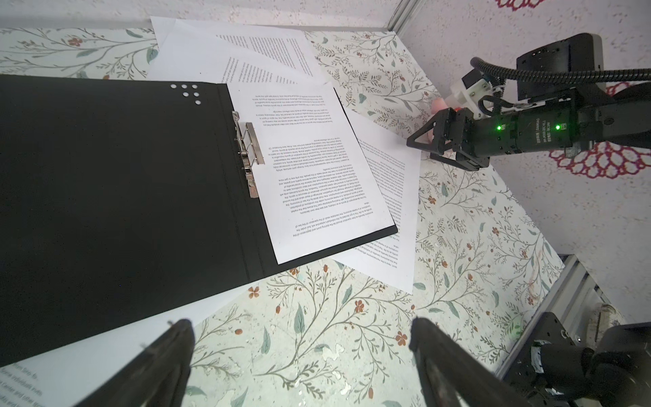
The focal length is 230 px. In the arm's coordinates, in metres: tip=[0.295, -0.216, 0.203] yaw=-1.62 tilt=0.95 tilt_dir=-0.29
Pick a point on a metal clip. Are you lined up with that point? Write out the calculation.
Metal clip: pixel (249, 155)
Going straight down, the gripper lands at: (251, 324)
Offset right in the picture ≈ -0.024 m
Offset up in the picture ≈ 0.214 m
Picture right, in the arm's axes = (cos(yaw), sin(yaw)) = (cos(-1.62), sin(-1.62)) = (-0.049, -0.999)
Picture up, in the arm's axes = (-sin(yaw), cos(yaw)) = (0.999, -0.049)
Move = offset right × picture right + offset up × picture up = -0.024 × (-0.049, -0.999) + 0.214 × (0.999, -0.049) = (0.215, 0.013) m
Target = tip + move = (0.295, -0.216) + (0.215, 0.013) = (0.510, -0.203) m
Length of the move = √(0.215² + 0.013²) = 0.215 m
Lined up (within 0.02 m)? 0.215 ≥ 0.02, so no
